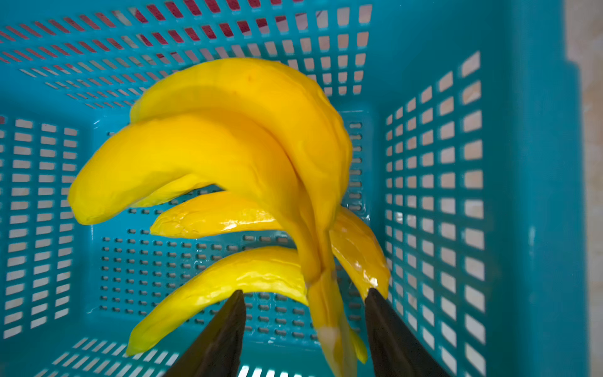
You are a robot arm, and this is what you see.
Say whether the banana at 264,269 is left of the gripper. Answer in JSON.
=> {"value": true}
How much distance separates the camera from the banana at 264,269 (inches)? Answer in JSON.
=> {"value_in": 6.4}
